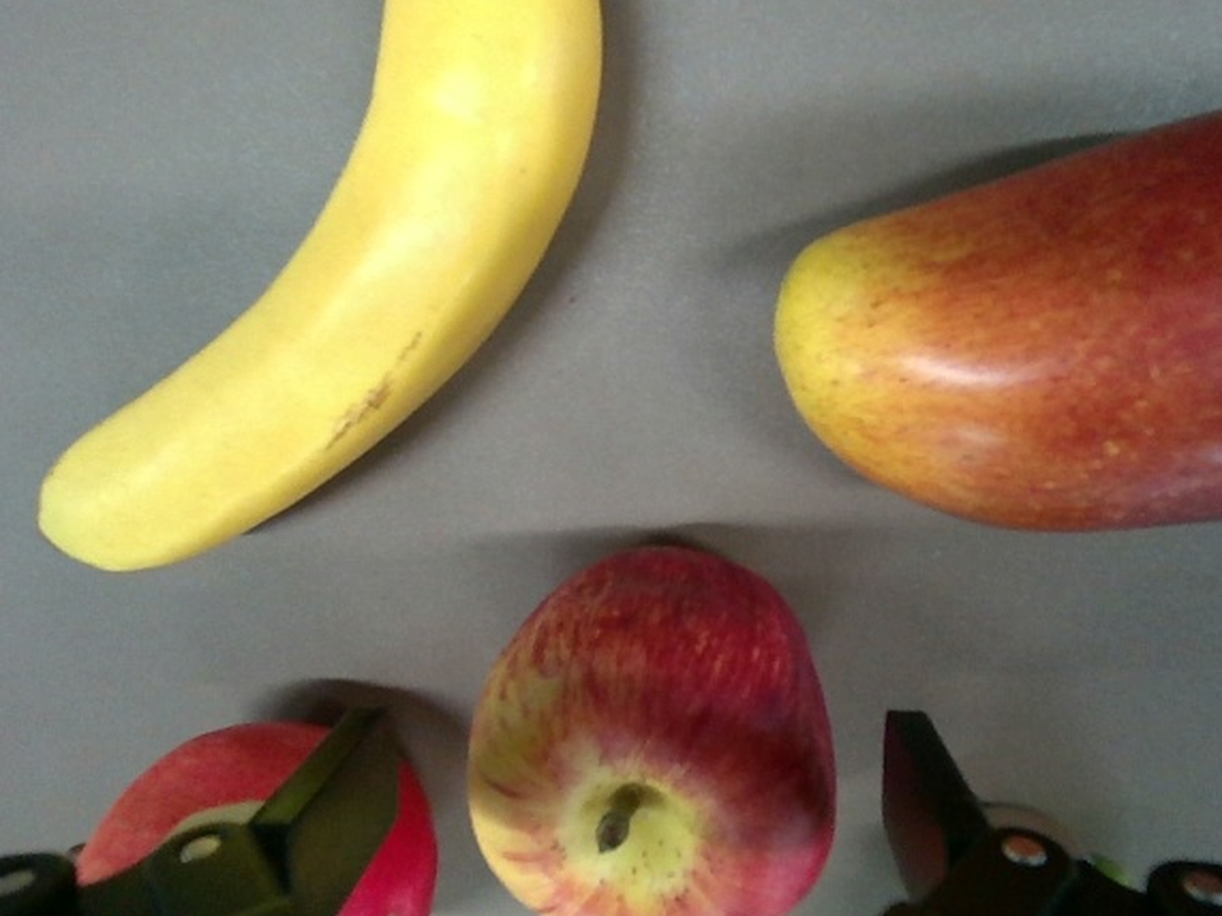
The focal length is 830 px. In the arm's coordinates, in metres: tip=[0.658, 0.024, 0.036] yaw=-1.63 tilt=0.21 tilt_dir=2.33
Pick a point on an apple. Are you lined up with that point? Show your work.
Apple: at (653, 784)
Where the gripper would land: (639, 755)
Offset right in the image ≈ 0.007 m
Offset up in the image ≈ 0.009 m (measured parallel to the ground, though from here the point appears below the landing spot)
Image right, in the arm's axes = (cos(yaw), sin(yaw)) = (cos(-1.63), sin(-1.63)) = (-0.059, -0.998)
Image up, in the arm's axes = (-sin(yaw), cos(yaw)) = (0.998, -0.059)
Move = offset right × image right + offset up × image up = 0.007 × (-0.059, -0.998) + 0.009 × (0.998, -0.059) = (0.009, -0.008) m
Goal = tip + move = (0.658, 0.024) + (0.009, -0.008) = (0.667, 0.016) m
Distance to move = √(0.009² + (-0.008)²) = 0.012 m
Lined up (within 0.02 m)? 0.012 < 0.02, so yes
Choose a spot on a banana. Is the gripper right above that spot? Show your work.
Banana: at (444, 208)
Where the gripper would land: (639, 755)
Offset right in the image ≈ -0.030 m
Offset up in the image ≈ 0.104 m
Image right, in the arm's axes = (cos(yaw), sin(yaw)) = (cos(-1.63), sin(-1.63)) = (-0.059, -0.998)
Image up, in the arm's axes = (-sin(yaw), cos(yaw)) = (0.998, -0.059)
Move = offset right × image right + offset up × image up = -0.030 × (-0.059, -0.998) + 0.104 × (0.998, -0.059) = (0.106, 0.024) m
Goal = tip + move = (0.658, 0.024) + (0.106, 0.024) = (0.764, 0.048) m
Distance to move = √(0.106² + 0.024²) = 0.109 m
Lined up (within 0.02 m)? 0.109 ≥ 0.02, so no
